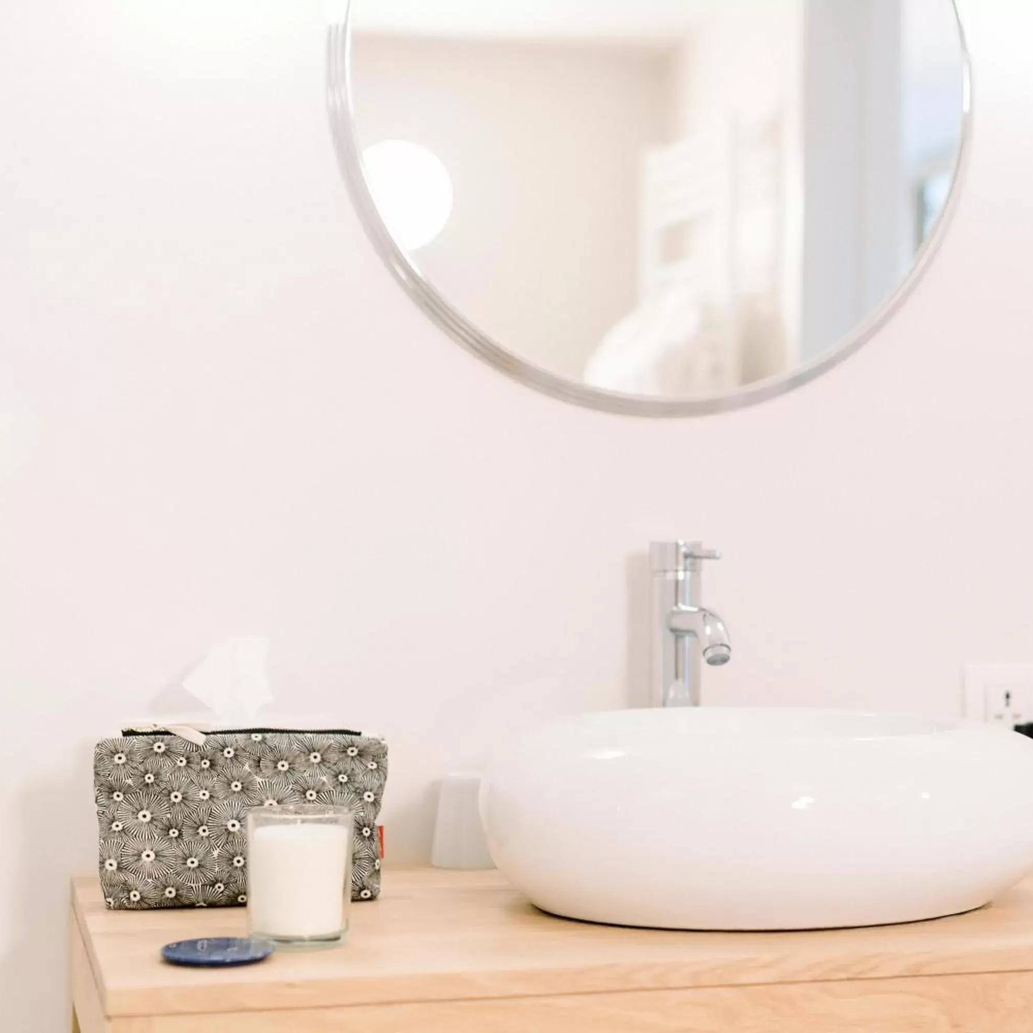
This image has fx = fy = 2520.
d(the clear glass votive holder at pixel (298, 874), the white cup at pixel (459, 826)): 0.34 m
the tissue box at pixel (213, 802) camera distance: 1.85 m
camera range to the clear glass votive holder at pixel (298, 874): 1.70 m
camera depth of the white cup at pixel (459, 826): 2.03 m
which farther point (225, 776) vs point (868, 79): Point (868, 79)
point (520, 355) z-depth: 2.13 m
